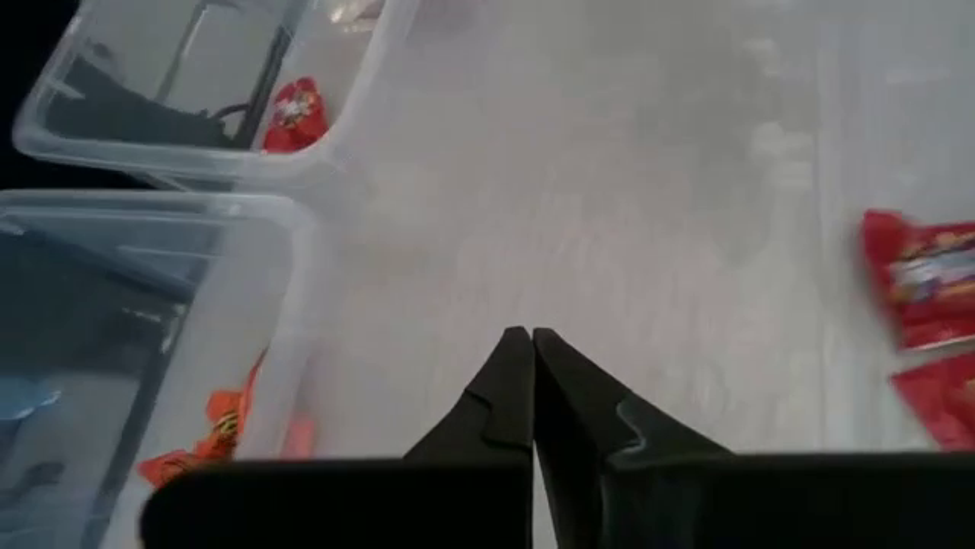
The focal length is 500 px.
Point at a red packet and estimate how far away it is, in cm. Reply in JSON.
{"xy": [919, 256], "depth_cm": 22.4}
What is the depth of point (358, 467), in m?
0.035
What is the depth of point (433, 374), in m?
0.312
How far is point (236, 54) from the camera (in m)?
0.472
